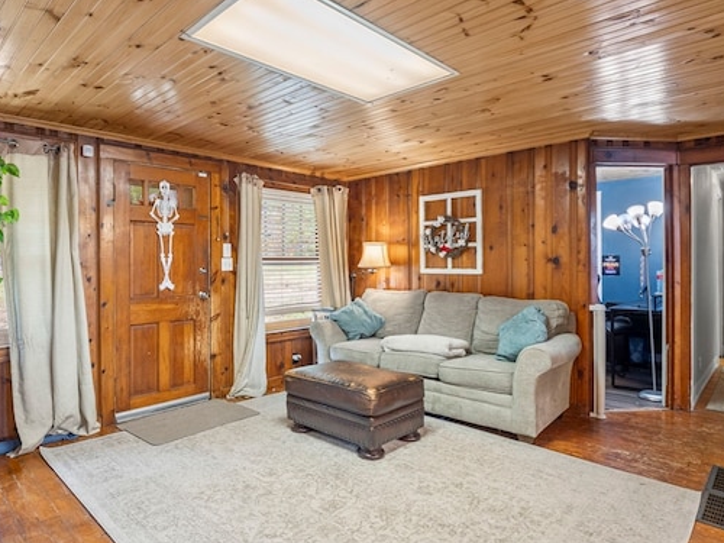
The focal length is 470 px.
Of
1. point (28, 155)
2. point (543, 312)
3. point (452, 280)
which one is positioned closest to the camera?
point (28, 155)

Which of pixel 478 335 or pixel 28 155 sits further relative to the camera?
pixel 478 335

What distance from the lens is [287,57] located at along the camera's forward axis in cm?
241

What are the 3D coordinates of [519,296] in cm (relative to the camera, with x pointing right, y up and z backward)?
(147, -23, -457)

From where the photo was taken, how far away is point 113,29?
203cm

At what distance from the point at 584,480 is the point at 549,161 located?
271cm

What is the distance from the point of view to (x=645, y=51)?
97.5 inches

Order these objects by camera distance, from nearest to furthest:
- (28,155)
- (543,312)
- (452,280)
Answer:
(28,155) < (543,312) < (452,280)

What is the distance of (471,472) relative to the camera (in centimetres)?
291

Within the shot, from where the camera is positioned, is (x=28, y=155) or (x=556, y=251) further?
(x=556, y=251)

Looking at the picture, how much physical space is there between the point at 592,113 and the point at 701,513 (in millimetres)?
2567

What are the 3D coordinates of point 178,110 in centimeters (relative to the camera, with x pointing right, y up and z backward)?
(-128, 112, -319)

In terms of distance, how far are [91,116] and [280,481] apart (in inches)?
111

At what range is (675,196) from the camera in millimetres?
4338

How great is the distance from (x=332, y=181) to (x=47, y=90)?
11.2 ft

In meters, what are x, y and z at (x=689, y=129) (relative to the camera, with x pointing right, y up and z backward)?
(2.65, 1.16, -4.04)

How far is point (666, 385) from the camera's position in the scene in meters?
4.44

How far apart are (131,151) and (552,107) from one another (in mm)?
3312

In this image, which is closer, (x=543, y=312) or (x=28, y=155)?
(x=28, y=155)

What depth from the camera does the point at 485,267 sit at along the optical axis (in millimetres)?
4798

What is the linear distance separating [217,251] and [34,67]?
7.53 feet

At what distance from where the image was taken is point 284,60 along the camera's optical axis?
244 centimetres

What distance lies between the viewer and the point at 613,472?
298cm
